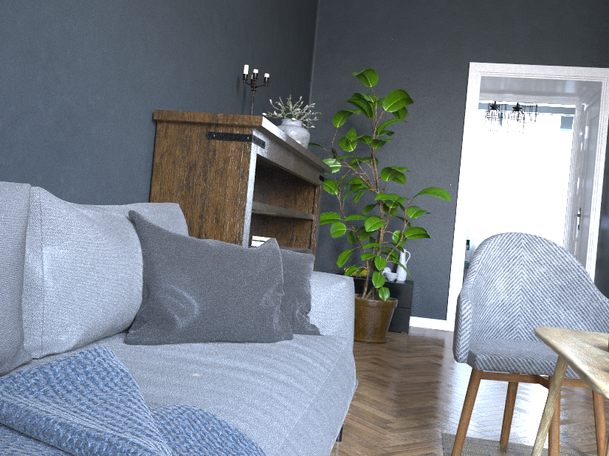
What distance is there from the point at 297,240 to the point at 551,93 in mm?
3259

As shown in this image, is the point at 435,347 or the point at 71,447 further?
the point at 435,347

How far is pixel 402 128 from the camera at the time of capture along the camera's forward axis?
18.6 feet

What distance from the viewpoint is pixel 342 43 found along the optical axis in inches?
227

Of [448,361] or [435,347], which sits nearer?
[448,361]

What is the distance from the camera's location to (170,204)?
2.27 meters

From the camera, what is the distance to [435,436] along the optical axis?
99.3 inches

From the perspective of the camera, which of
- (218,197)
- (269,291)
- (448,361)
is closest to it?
(269,291)

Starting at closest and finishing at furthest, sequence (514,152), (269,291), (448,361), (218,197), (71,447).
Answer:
(71,447), (269,291), (218,197), (448,361), (514,152)

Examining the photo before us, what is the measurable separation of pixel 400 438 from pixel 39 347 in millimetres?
1477

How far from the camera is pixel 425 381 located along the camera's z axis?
3.46 m

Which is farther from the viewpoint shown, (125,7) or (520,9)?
(520,9)

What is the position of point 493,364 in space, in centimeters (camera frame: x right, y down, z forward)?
(60, 43, 209)

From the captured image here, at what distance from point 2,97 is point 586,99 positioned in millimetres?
5571

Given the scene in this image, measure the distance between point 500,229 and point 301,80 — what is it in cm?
545

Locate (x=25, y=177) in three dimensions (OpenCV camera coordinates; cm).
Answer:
(-79, -14, 186)

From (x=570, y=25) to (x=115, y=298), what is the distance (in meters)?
5.02

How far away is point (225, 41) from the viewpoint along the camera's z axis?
3.46m

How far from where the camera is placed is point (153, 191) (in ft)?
8.72

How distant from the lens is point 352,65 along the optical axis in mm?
5747

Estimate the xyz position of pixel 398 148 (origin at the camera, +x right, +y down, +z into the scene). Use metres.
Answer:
(0.81, -0.69, 5.66)

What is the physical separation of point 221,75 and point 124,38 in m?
1.12

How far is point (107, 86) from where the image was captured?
2272 millimetres
